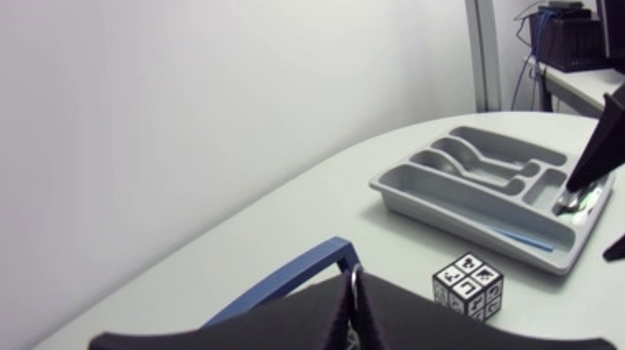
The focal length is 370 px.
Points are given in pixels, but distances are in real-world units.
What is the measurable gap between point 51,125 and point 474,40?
0.97 m

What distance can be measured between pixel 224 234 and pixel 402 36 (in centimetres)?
73.0

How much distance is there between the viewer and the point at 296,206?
2.434 ft

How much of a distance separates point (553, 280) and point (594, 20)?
1.13m

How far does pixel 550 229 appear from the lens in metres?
0.45

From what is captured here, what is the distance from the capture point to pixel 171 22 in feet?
2.04

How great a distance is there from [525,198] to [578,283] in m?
0.17

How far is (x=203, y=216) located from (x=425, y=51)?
81.1cm

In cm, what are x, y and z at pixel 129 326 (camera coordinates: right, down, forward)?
(-31.5, 24.8, 53.7)

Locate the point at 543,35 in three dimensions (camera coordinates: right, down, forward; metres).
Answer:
(0.837, -0.530, 1.116)

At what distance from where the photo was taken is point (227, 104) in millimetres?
737

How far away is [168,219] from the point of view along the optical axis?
705 millimetres

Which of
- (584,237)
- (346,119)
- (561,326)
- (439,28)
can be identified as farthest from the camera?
(439,28)

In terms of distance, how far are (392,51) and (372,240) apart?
0.62 m

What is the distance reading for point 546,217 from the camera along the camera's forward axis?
0.45 meters

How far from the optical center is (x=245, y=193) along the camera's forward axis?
0.81 m

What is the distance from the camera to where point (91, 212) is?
0.60 m

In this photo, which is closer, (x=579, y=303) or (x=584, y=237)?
(x=579, y=303)

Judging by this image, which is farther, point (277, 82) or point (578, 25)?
point (578, 25)

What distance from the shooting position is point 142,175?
656 millimetres

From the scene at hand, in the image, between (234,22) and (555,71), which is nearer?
(234,22)

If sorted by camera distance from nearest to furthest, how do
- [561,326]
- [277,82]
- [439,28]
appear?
[561,326] → [277,82] → [439,28]

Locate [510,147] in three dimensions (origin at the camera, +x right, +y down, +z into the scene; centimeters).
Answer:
(38.9, -5.8, 66.1)
